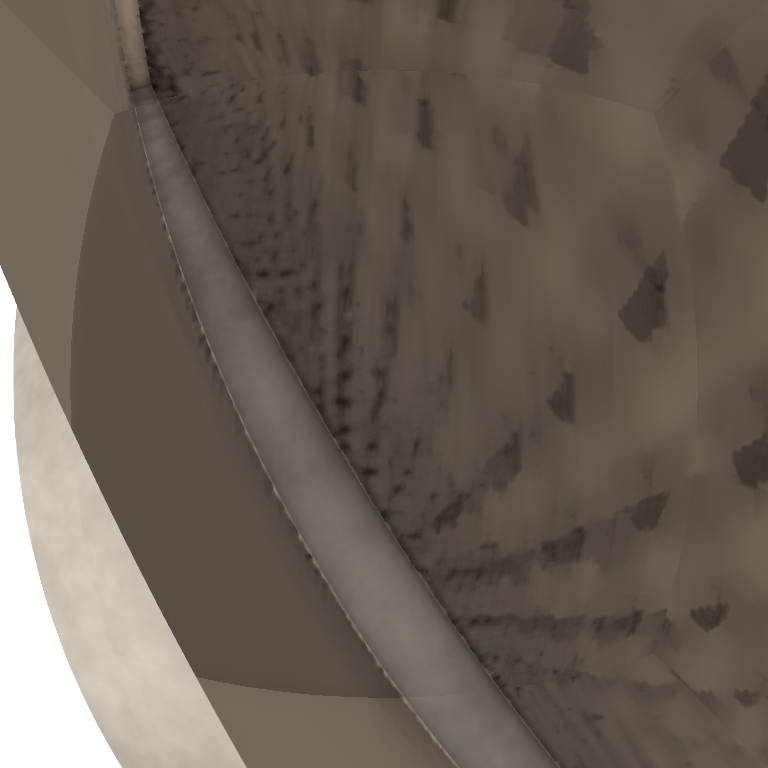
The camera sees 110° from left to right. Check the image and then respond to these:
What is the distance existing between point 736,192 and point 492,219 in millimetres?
69

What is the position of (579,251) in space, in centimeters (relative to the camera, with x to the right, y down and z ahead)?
(4.7, -3.2, 8.5)

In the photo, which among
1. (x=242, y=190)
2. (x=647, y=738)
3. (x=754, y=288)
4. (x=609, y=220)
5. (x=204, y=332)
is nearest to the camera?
(x=754, y=288)

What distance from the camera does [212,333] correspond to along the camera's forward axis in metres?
0.522

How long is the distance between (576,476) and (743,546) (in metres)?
0.061

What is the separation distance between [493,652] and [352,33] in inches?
16.81

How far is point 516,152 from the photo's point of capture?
8.6 cm

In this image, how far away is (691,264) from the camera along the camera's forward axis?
0.060 metres

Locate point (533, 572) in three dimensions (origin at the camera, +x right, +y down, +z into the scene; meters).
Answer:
(0.073, 0.093, 0.172)

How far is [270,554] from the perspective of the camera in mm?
67

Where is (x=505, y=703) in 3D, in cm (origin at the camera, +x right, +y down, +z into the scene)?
(13.1, 34.5, 32.0)

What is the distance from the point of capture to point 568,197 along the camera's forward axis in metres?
0.080

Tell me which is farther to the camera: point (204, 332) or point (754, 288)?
point (204, 332)

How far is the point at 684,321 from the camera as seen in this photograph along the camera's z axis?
0.221 ft

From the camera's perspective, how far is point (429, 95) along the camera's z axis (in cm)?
9.9

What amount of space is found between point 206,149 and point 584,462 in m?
0.594

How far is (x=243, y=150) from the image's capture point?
29.9cm

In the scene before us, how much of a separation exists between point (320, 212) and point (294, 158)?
42 mm

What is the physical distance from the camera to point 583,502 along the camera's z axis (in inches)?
4.77

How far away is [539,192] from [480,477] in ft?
0.435

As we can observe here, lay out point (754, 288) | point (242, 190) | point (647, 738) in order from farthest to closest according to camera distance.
point (242, 190) → point (647, 738) → point (754, 288)

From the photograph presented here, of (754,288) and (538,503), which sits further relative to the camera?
(538,503)

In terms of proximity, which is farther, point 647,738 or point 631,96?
point 647,738
